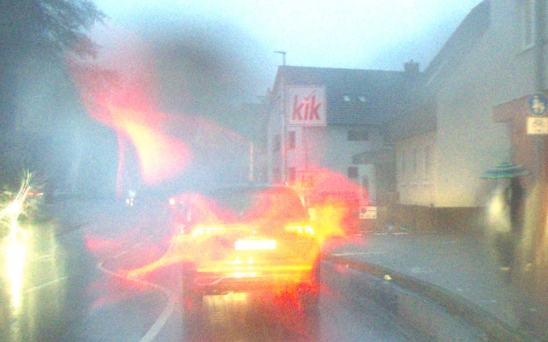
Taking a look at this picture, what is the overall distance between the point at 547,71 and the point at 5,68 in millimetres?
20195

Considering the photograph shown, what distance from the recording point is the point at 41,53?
131 feet

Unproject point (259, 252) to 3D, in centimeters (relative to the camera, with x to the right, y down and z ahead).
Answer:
(-17, 97, 1260)

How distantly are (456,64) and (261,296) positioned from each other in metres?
23.4

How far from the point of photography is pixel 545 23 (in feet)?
69.3

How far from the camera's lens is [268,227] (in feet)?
41.5

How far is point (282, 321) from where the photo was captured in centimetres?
1259

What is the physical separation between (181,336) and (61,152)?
38.6 meters

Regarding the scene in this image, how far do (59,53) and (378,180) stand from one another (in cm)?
3209

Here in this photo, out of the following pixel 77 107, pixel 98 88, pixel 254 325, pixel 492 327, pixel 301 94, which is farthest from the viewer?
pixel 301 94

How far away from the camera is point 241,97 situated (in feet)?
41.9

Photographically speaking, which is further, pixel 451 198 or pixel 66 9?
pixel 66 9

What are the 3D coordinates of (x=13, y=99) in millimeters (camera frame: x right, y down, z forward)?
(-8592, -2260, 34867)

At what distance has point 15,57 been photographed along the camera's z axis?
123ft

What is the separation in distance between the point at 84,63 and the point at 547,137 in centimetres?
2661

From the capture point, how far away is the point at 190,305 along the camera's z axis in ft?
41.0

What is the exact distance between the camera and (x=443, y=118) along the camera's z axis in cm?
3426

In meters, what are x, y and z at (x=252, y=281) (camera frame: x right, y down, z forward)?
(-0.26, 1.30, 12.51)

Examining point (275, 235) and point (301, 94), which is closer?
point (275, 235)

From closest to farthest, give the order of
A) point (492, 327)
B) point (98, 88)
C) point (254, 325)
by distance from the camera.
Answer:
point (492, 327) < point (254, 325) < point (98, 88)

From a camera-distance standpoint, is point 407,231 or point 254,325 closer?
point 254,325

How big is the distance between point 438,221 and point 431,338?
389cm

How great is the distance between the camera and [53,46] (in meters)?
40.7
